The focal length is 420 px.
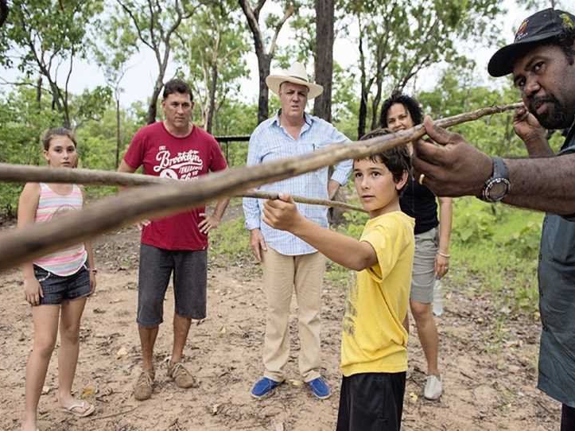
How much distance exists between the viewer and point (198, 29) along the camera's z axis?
22.0 m

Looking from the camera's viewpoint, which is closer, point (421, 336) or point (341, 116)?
point (421, 336)

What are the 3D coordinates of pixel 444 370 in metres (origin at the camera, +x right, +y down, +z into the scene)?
(1.34, 1.32, 3.59)

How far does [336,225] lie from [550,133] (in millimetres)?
4274

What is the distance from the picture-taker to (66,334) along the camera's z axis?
2761mm

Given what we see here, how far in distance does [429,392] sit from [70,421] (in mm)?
2533

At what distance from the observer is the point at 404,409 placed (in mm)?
3016

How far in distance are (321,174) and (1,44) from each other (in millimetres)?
13494

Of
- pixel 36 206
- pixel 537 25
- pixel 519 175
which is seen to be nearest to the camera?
pixel 519 175

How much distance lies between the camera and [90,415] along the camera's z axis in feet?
9.67

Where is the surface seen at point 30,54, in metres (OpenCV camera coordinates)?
(-9.42, -5.91, 15.70)

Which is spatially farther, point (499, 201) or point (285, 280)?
point (285, 280)

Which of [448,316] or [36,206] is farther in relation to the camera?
[448,316]

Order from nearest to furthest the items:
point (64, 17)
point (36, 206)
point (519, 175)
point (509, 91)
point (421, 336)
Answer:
point (519, 175)
point (36, 206)
point (421, 336)
point (509, 91)
point (64, 17)

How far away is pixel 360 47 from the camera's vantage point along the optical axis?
58.9ft

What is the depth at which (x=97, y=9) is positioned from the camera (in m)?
18.3

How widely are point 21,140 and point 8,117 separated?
588 mm

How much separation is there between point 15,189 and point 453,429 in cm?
958

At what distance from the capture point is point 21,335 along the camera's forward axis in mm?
4135

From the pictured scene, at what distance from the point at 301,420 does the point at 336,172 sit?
1.94 m

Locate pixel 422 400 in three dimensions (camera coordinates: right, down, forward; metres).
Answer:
(1.01, 1.38, 3.15)

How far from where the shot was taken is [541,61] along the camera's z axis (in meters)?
1.43

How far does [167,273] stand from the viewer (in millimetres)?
3191
